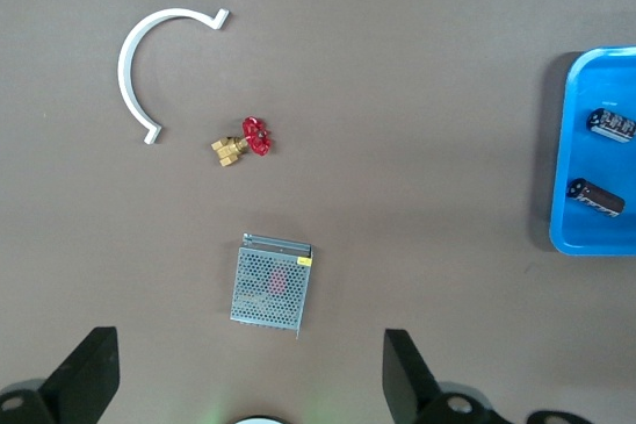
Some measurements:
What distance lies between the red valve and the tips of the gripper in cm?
About 42.3 cm.

